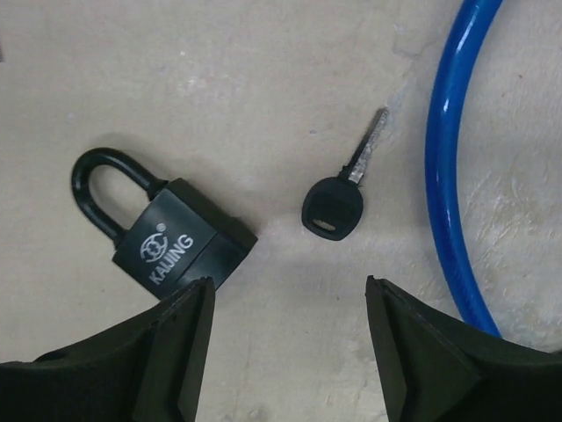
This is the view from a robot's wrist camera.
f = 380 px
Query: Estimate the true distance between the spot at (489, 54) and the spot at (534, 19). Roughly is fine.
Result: About 2 cm.
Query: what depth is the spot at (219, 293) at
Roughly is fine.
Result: Its depth is about 21 cm.
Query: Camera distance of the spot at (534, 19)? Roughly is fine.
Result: It's 14 cm away.
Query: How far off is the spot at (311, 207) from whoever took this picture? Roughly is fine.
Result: The spot at (311, 207) sits about 17 cm away.
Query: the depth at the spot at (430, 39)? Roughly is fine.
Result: Somewhere near 15 cm.
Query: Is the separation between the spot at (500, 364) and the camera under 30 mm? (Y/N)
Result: N
